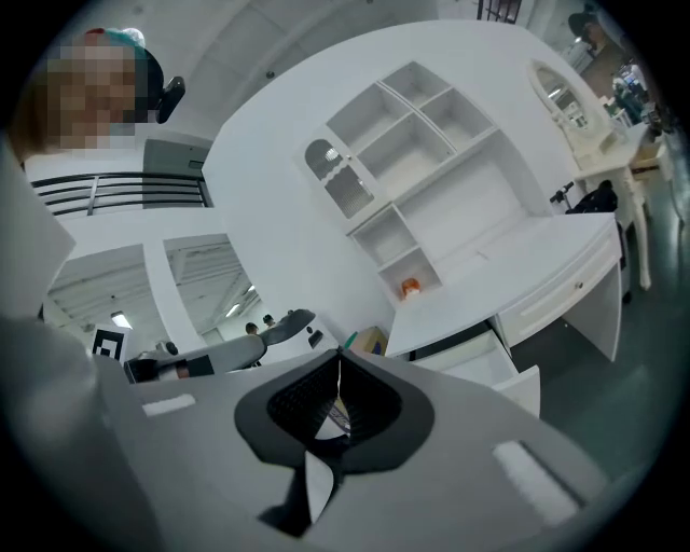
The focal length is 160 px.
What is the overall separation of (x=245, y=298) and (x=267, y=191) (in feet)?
15.12

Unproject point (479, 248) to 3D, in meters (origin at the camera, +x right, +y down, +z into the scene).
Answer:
(0.768, -0.144, 0.779)

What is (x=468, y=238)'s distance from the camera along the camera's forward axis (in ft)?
2.61

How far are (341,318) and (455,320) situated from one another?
93.5 cm

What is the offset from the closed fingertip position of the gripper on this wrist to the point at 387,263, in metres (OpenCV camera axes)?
(0.221, -0.104, 0.706)

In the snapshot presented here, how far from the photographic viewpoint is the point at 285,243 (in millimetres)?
1326

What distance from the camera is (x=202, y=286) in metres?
2.69

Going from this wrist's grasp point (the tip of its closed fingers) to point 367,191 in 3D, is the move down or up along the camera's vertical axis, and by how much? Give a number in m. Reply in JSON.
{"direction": "up", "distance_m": 0.453}

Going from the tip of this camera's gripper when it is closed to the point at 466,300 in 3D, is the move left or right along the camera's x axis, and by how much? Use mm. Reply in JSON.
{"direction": "right", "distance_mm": 438}

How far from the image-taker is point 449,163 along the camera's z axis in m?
0.60

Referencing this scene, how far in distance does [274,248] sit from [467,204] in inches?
58.33

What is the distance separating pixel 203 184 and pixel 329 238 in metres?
2.33

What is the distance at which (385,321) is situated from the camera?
3.678 ft

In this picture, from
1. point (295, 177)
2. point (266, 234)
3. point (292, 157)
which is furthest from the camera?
point (266, 234)

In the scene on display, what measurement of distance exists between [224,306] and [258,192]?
468.6cm

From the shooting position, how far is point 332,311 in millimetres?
1290

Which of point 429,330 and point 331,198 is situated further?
point 331,198

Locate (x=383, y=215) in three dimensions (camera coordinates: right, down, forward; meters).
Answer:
(0.195, -0.302, 0.804)

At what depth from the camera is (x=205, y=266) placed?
2.23 metres

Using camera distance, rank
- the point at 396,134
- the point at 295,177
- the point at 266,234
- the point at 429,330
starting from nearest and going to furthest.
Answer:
the point at 429,330 → the point at 396,134 → the point at 295,177 → the point at 266,234

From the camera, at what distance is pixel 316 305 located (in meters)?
1.35

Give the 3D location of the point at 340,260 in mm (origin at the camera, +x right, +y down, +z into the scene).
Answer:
(-38, -94, 1153)

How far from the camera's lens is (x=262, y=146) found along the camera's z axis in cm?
118.7

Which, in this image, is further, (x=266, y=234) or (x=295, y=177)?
(x=266, y=234)

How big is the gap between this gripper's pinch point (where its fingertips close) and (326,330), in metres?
1.09

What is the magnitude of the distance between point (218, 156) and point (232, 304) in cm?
454.9
